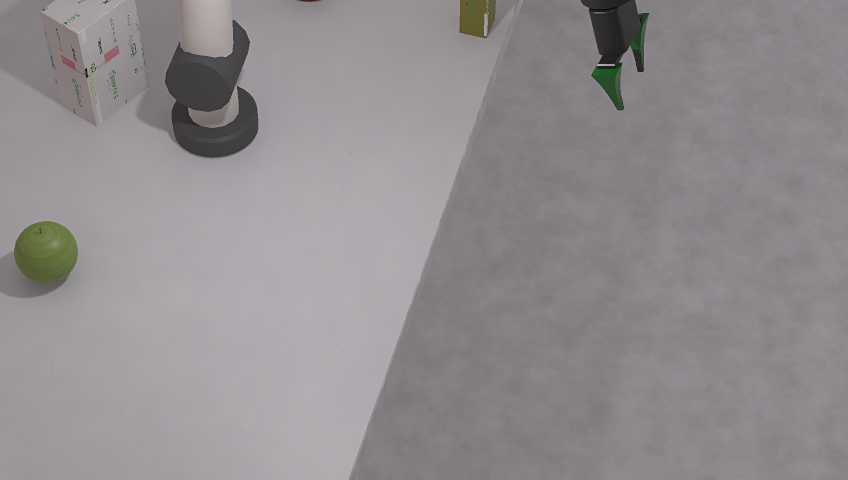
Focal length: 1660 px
**How far away from the viewer does the surface at 96,79 sit? No need to be exact. Answer in a sentence.**
The camera is separated from the surface at 96,79 by 2.2 m.

**How far away from the viewer does the box at pixel 95,55 sit? No need to be exact. Answer in a sentence.**
The camera is separated from the box at pixel 95,55 by 2.1 m.

**How far away from the viewer does the surface at 42,265 sit? No need to be exact. Answer in a sentence.**
The camera is separated from the surface at 42,265 by 2.0 m.

**How far away from the viewer does the surface at 796,313 sit? No need to be exact. Answer in a sentence.**
The camera is separated from the surface at 796,313 by 3.1 m.

**How far away from the viewer does the surface at 588,253 sit? No need to be exact. Answer in a sentence.**
The camera is separated from the surface at 588,253 by 3.1 m.

**How far away from the viewer does the surface at 121,277 sit? No need to be exact. Answer in a sentence.**
The camera is separated from the surface at 121,277 by 2.0 m.

